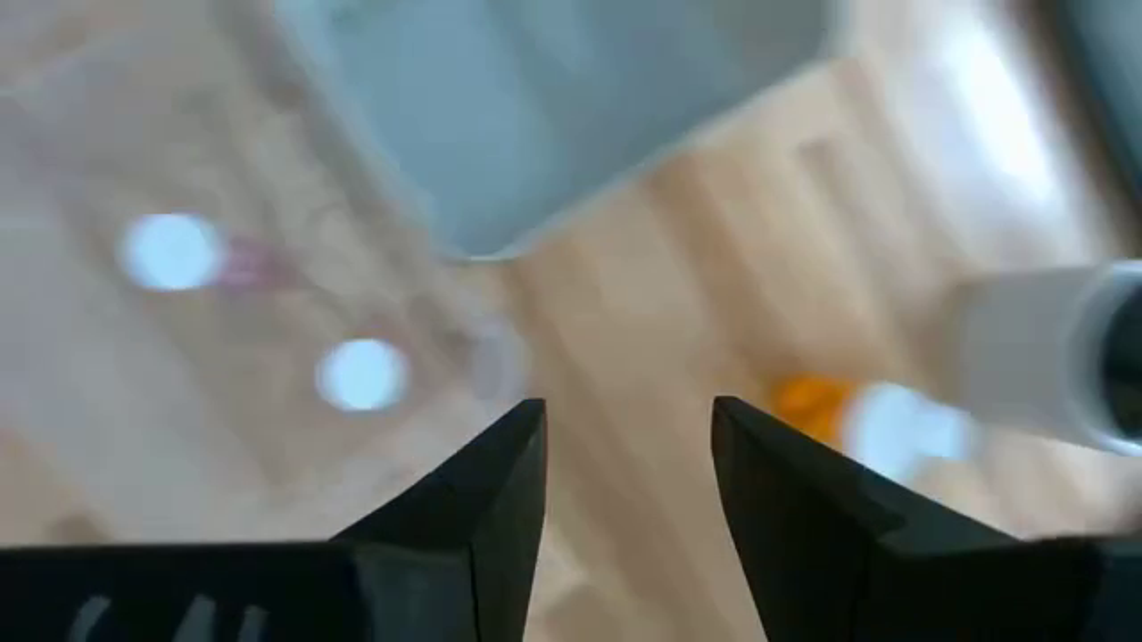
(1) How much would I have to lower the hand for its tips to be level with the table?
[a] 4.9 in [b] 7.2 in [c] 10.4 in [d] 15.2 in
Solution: [b] 7.2 in
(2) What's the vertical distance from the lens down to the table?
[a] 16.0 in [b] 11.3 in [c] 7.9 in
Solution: [b] 11.3 in
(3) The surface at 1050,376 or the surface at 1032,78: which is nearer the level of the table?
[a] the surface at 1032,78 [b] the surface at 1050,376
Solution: [a] the surface at 1032,78
